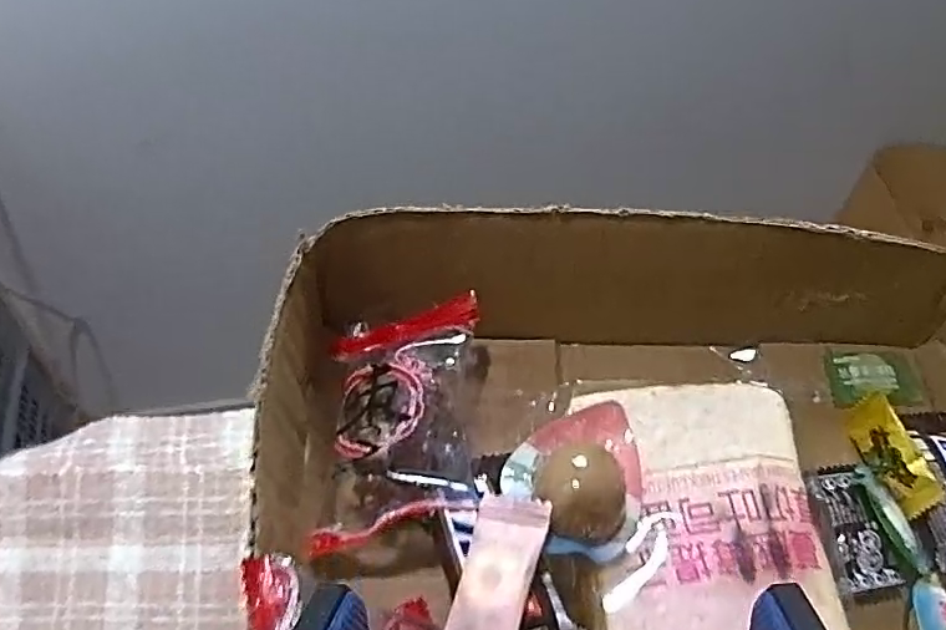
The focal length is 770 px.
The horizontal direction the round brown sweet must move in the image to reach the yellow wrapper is right.
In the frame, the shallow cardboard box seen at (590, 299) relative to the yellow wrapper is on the left.
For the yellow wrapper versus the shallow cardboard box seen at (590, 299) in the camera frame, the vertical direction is down.
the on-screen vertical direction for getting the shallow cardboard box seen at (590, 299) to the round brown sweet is down
